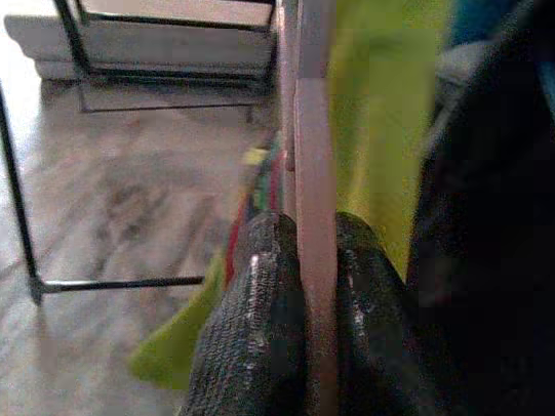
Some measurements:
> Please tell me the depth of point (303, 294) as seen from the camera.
Around 2.7 inches.
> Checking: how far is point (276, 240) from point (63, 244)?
Around 34.8 inches.
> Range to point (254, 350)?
Around 2.2 inches.
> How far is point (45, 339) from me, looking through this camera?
Around 27.8 inches.
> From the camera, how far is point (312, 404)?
Around 2.5 inches.
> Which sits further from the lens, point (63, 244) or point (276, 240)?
Point (63, 244).
